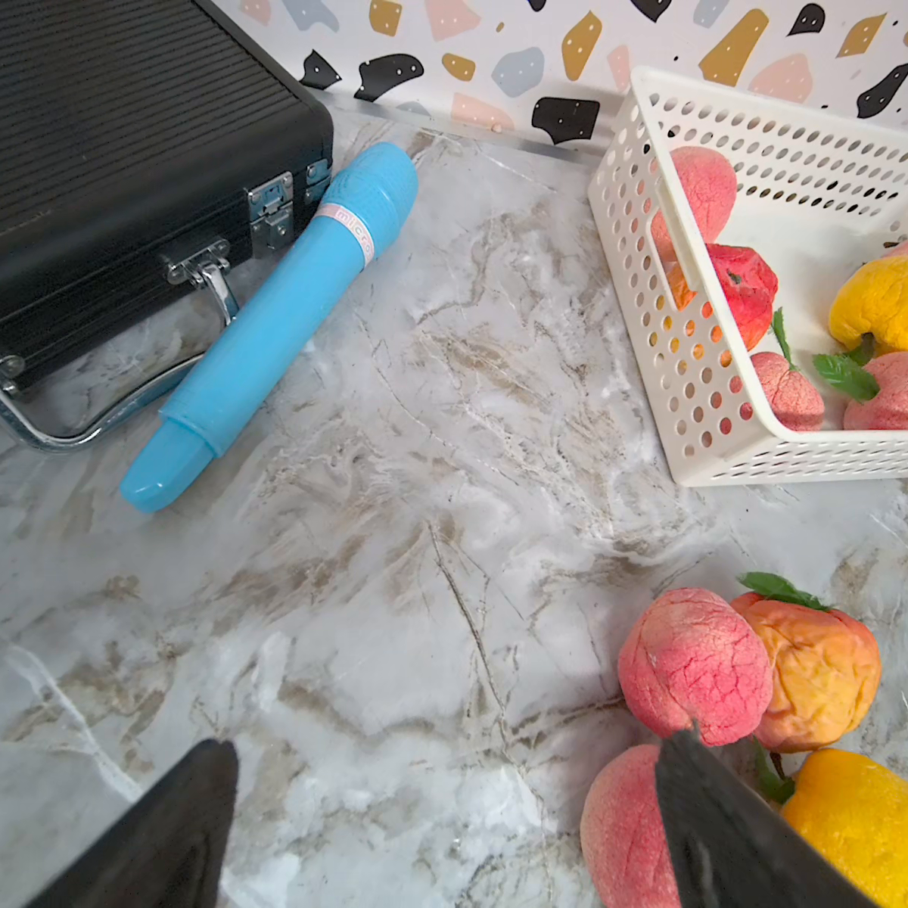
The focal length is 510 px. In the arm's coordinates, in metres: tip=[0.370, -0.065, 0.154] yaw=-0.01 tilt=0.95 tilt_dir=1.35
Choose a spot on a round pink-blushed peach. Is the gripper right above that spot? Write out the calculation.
Round pink-blushed peach: pixel (624, 840)
Where the gripper would land: (355, 748)
Gap right in the image ≈ 0.098 m
Gap up in the image ≈ -0.029 m
Image right, in the arm's axes = (cos(yaw), sin(yaw)) = (cos(-0.01), sin(-0.01)) = (1.000, -0.010)
Image up, in the arm's axes = (-sin(yaw), cos(yaw)) = (0.010, 1.000)
Move = gap right × image right + gap up × image up = 0.098 × (1.000, -0.010) + (-0.029) × (0.010, 1.000) = (0.098, -0.030) m
New position = tip + move = (0.370, -0.065) + (0.098, -0.030) = (0.468, -0.095) m
Length of the move = √(0.098² + (-0.030)²) = 0.102 m
Lined up (within 0.02 m)? 0.102 ≥ 0.02, so no
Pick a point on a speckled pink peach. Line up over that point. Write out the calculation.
Speckled pink peach: pixel (694, 670)
Where the gripper would land: (355, 748)
Gap right in the image ≈ 0.132 m
Gap up in the image ≈ 0.026 m
Image right, in the arm's axes = (cos(yaw), sin(yaw)) = (cos(-0.01), sin(-0.01)) = (1.000, -0.010)
Image up, in the arm's axes = (-sin(yaw), cos(yaw)) = (0.010, 1.000)
Move = gap right × image right + gap up × image up = 0.132 × (1.000, -0.010) + 0.026 × (0.010, 1.000) = (0.132, 0.025) m
New position = tip + move = (0.370, -0.065) + (0.132, 0.025) = (0.502, -0.040) m
Length of the move = √(0.132² + 0.025²) = 0.134 m
Lined up already (within 0.02 m)? 0.134 ≥ 0.02, so no
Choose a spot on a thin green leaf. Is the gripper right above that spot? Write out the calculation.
Thin green leaf: pixel (766, 584)
Where the gripper would land: (355, 748)
Gap right in the image ≈ 0.201 m
Gap up in the image ≈ 0.069 m
Image right, in the arm's axes = (cos(yaw), sin(yaw)) = (cos(-0.01), sin(-0.01)) = (1.000, -0.010)
Image up, in the arm's axes = (-sin(yaw), cos(yaw)) = (0.010, 1.000)
Move = gap right × image right + gap up × image up = 0.201 × (1.000, -0.010) + 0.069 × (0.010, 1.000) = (0.202, 0.067) m
New position = tip + move = (0.370, -0.065) + (0.202, 0.067) = (0.572, 0.002) m
Length of the move = √(0.202² + 0.067²) = 0.213 m
Lined up (within 0.02 m)? 0.213 ≥ 0.02, so no
